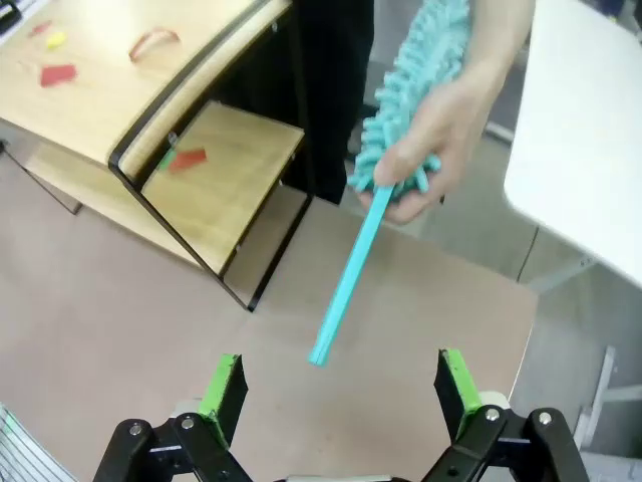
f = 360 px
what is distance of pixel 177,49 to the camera ~23.0 centimetres.
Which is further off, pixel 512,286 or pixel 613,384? Pixel 613,384.
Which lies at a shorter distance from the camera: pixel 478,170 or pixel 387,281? Pixel 387,281.
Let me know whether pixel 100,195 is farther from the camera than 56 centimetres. No.
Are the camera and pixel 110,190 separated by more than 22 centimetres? Yes.
